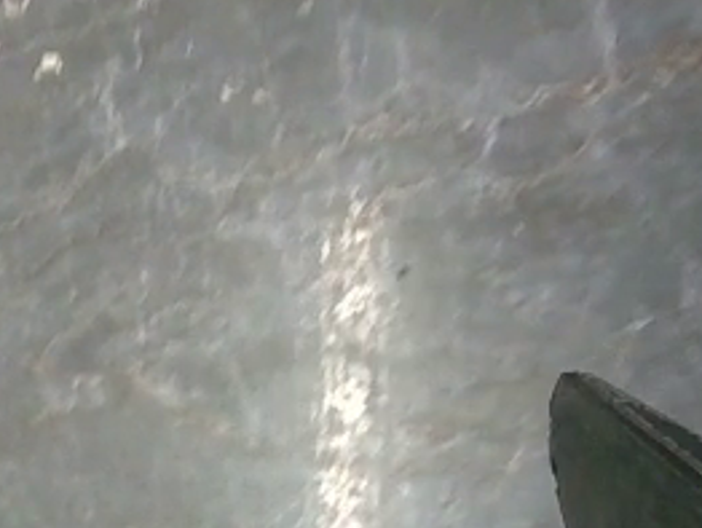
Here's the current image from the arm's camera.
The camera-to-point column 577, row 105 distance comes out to 26.9 cm.
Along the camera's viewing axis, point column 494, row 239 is 27.9 cm out.
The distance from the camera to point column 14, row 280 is 33.7 cm.
